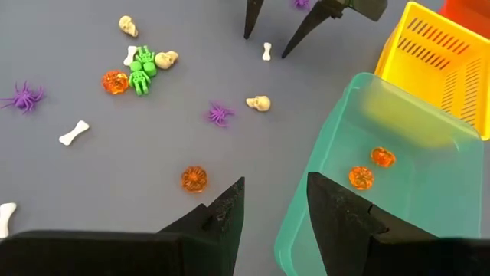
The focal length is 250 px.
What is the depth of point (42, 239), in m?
0.036
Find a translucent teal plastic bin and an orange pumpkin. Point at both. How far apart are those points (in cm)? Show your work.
Translucent teal plastic bin: at (429, 184), depth ≈ 25.2 cm
Orange pumpkin: at (194, 179), depth ≈ 21.7 cm
Offset across the image ≈ 23.3 cm
Depth offset = 25.2 − 21.7 = 3.5 cm
Straight-line distance = √(offset across the image² + depth offset²) = √(23.3² + 3.5²) = 23.6 cm
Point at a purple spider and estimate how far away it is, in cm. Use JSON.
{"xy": [220, 115], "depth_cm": 25.1}
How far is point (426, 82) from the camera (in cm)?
32.7
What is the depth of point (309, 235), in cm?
22.4
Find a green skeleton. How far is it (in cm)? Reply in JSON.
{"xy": [141, 73], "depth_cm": 24.5}
